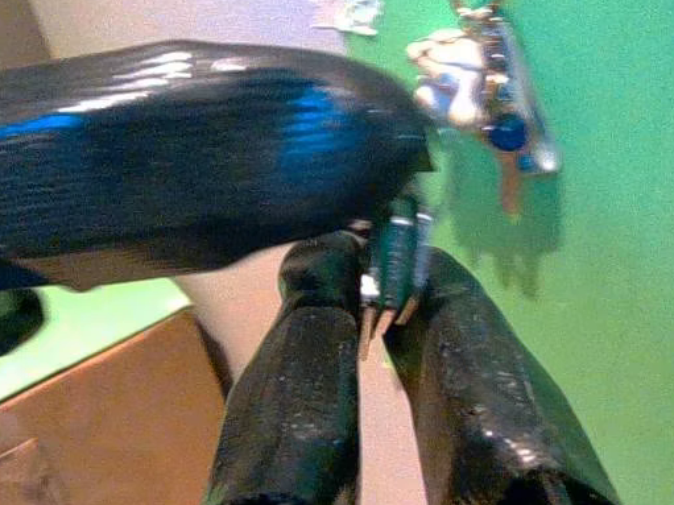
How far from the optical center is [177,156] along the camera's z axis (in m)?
0.06

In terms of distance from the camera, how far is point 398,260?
0.255 feet

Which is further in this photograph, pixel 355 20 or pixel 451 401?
pixel 355 20

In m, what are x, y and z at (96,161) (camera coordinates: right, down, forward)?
(-0.028, -0.011, 0.061)

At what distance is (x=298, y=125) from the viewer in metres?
0.06

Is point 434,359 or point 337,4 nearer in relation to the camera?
point 434,359

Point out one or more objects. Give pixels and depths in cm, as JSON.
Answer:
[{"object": "keys", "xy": [482, 94], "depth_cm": 20.0}]

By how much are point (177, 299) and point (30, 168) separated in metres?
0.68

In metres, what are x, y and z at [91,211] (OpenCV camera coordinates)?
(-0.029, -0.005, 0.062)

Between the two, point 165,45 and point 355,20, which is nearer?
point 165,45

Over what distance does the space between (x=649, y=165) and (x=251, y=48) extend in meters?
0.17

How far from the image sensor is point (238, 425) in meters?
0.06

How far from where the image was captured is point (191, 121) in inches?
2.41

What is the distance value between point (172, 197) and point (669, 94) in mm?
169

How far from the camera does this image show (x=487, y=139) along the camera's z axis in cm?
20.6

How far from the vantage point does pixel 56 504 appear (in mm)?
678

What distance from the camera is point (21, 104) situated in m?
0.06
